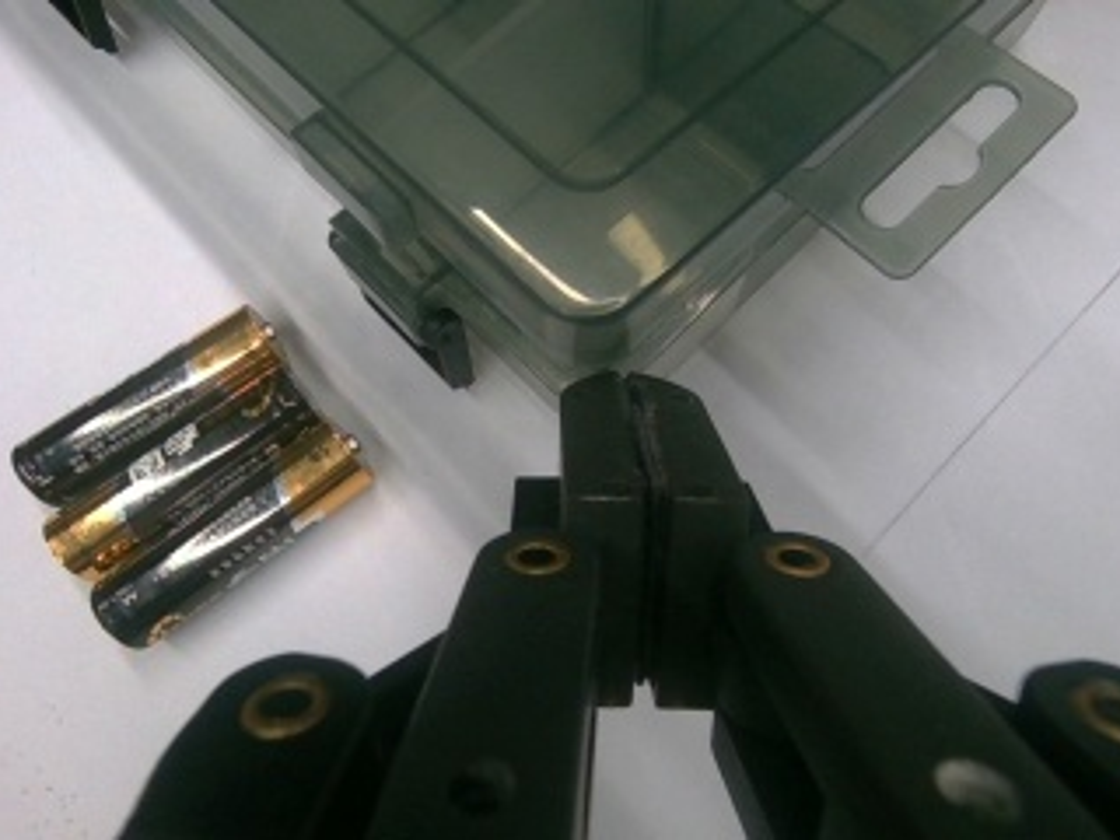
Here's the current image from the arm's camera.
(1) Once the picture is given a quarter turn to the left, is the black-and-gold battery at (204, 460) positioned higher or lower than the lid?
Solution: lower
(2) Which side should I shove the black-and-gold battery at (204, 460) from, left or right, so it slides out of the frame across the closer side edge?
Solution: right
